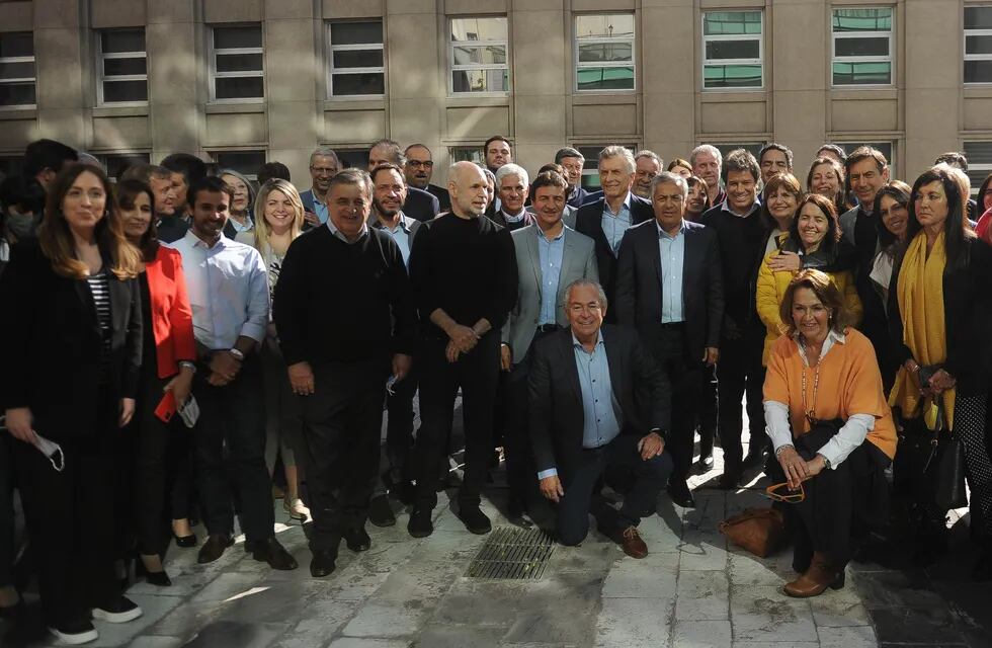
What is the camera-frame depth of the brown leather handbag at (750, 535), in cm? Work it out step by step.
Opposite edges: (721, 530), (786, 530)
Real size parallel to the image plane ≈ 37.0 cm
Apparent size = 786 - 721 = 65 px
Focal length ≈ 1110 px
Depth = focal length · real size / apparent size = 1110 · 37.0 / 65 = 631.8 cm
